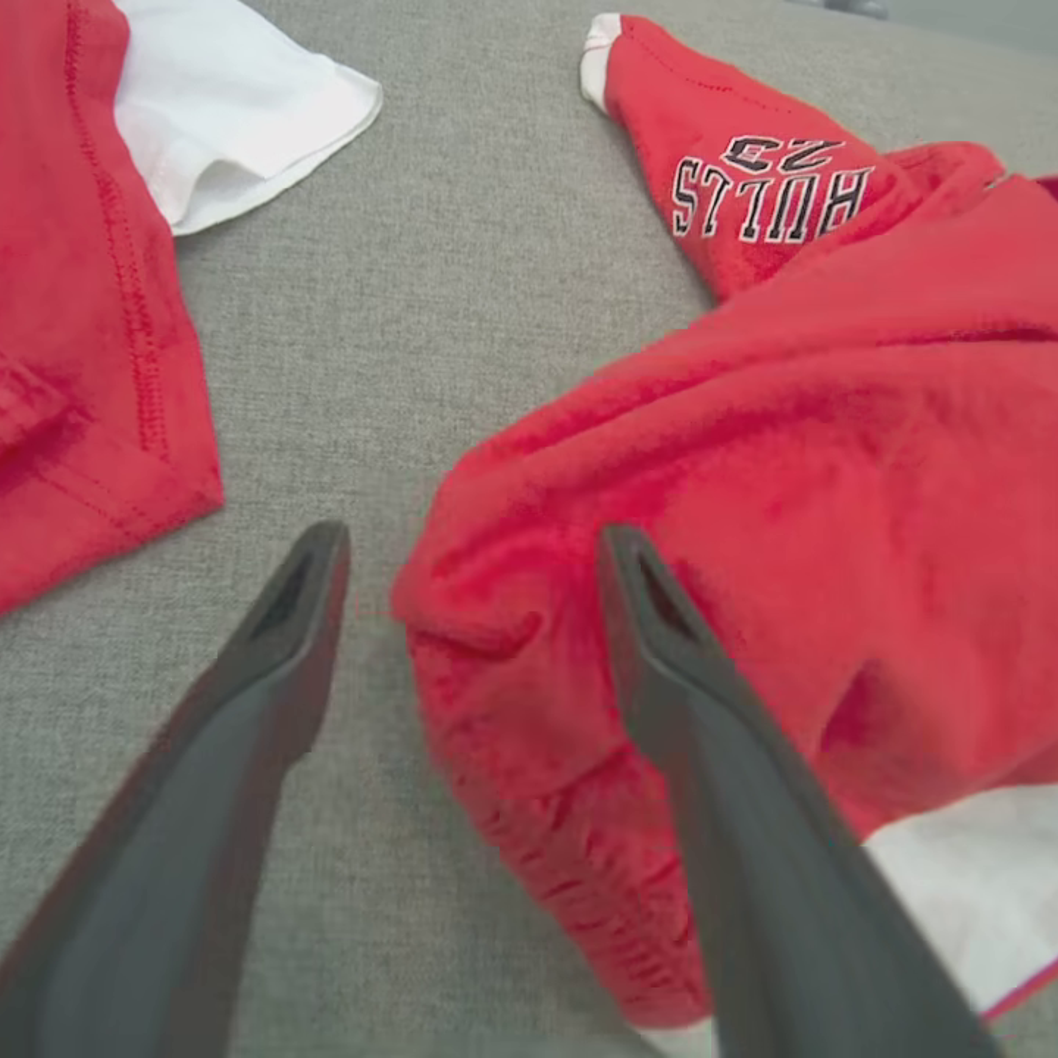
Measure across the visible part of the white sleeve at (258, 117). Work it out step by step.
Real span ≈ 7.8 cm
Edges: (115, 117), (373, 117)
Span in the image = 373 − 115 = 258 px
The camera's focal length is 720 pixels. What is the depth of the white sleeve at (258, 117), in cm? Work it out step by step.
Depth = focal length × real span ÷ span in the image = 720 × 7.8 ÷ 258 = 21.8 cm
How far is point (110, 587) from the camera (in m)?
0.16
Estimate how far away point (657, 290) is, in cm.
21.7
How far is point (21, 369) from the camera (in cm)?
15.9
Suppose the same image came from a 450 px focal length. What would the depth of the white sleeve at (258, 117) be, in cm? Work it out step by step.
Depth = focal length × real span ÷ span in the image = 450 × 7.8 ÷ 258 = 13.6 cm
